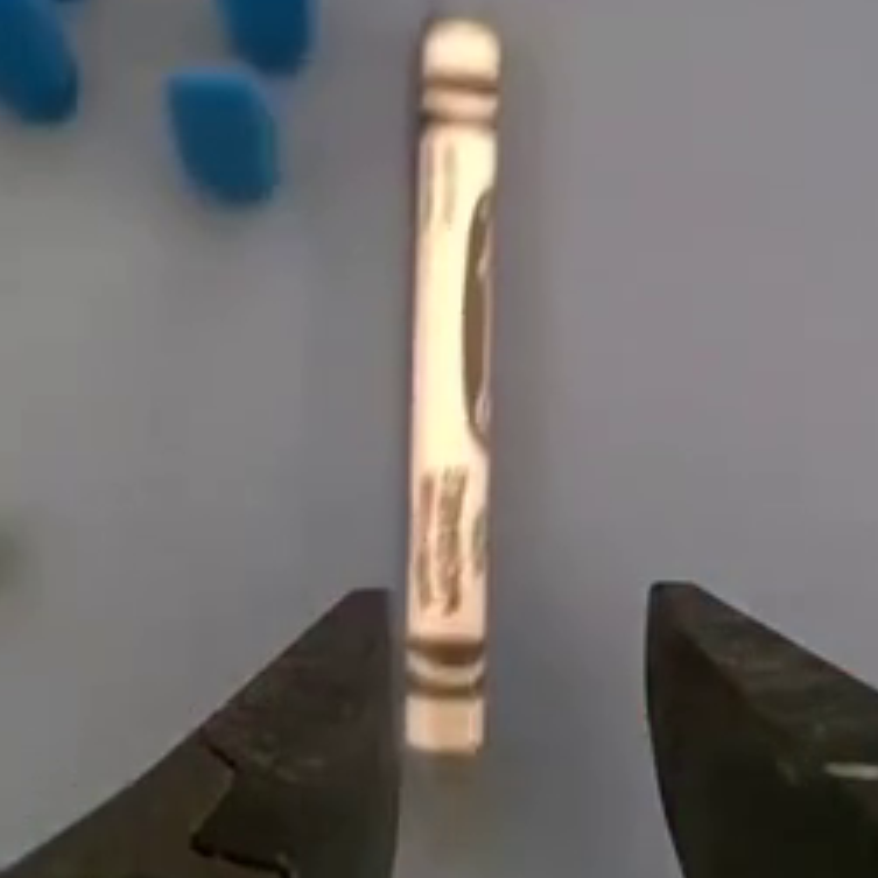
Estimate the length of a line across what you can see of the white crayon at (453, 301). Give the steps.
Real span ≈ 7.8 cm
Endpoints: (442, 754), (460, 19)
Span in the image = √((460 − 442)² + (754 − 19)²) = 735 px
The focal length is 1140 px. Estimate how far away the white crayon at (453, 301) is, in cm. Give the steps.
Depth = focal length × real span / span in the image = 1140 × 7.8 / 735 = 12.1 cm
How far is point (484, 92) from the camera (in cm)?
12.3
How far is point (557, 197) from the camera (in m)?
0.129
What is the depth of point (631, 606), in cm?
12.6
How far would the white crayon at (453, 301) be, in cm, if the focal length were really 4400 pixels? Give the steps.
Depth = focal length × real span / span in the image = 4400 × 7.8 / 735 = 46.7 cm
